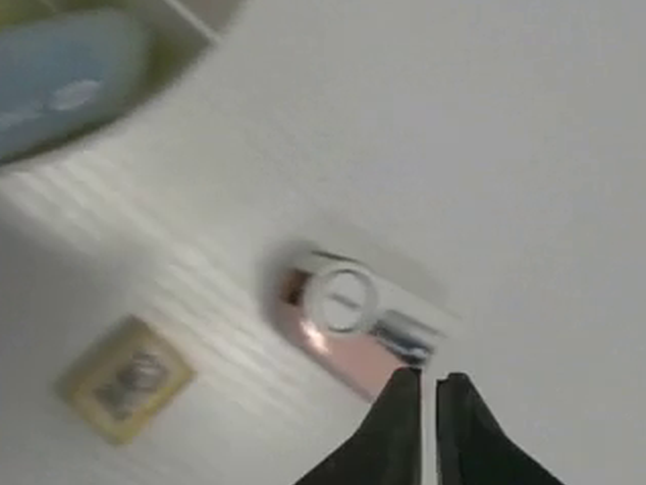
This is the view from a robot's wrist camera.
Is pixel x=543, y=284 nearer to the camera than pixel x=102, y=198, or the other way round?
pixel x=102, y=198
Is pixel x=347, y=263 nearer to the camera than pixel x=634, y=229, or the other way round?
pixel x=347, y=263
Is pixel x=192, y=308 nearer to the camera than pixel x=628, y=60, or the other way round?
pixel x=192, y=308
Estimate the camera's range to pixel x=467, y=306. In inches, please. Number only.
12.0
Based on this photo, what's the distance between pixel x=543, y=284 and pixel x=628, y=60 (inches)? Number only.
4.1
Measure the straight-line distance from pixel x=192, y=308 to pixel x=467, y=306. In inches, please. Number only.
4.1
